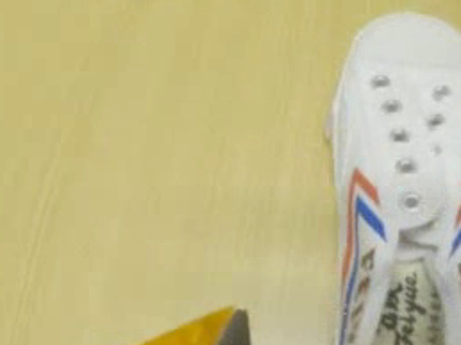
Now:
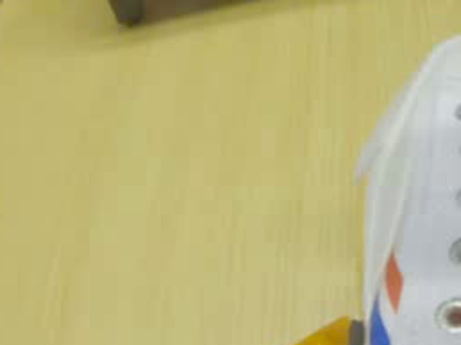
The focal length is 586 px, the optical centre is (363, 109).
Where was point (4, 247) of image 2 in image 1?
[3, 155]
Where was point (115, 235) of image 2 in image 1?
[114, 152]
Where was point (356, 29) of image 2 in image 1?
[341, 9]
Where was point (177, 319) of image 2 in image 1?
[166, 226]
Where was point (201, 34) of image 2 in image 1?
out of view
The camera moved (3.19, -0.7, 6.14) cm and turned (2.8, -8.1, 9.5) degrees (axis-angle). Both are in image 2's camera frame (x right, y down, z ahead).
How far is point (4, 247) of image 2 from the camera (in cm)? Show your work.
Match in image 1: (3, 155)
Lens distortion: too large to triangulate
Estimated depth ~ 26.4 cm
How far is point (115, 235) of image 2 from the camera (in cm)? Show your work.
Match in image 1: (114, 152)
Lens distortion: too large to triangulate
Estimated depth ~ 25.4 cm
